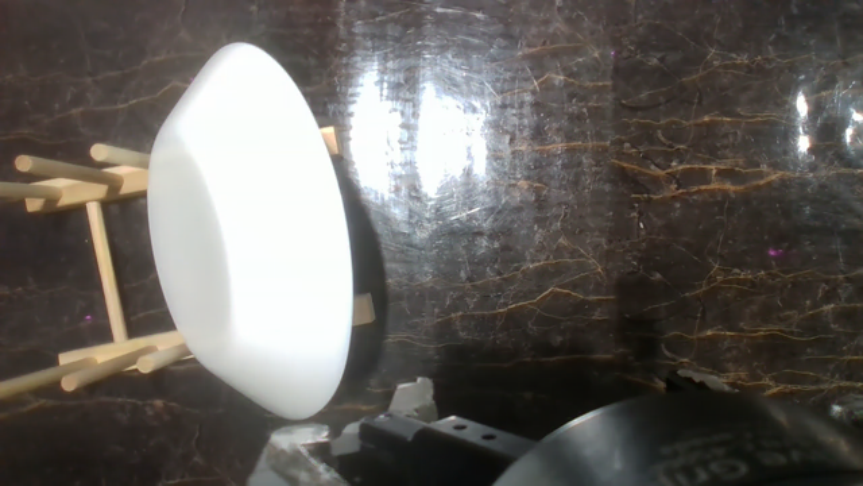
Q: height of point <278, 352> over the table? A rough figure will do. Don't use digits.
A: One hundred forty-five millimetres
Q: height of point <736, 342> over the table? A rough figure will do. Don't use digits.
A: Zero millimetres
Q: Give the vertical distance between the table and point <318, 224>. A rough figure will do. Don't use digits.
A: One hundred sixty-six millimetres
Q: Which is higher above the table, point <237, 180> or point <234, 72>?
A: Point <237, 180>
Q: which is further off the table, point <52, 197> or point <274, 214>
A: Point <274, 214>
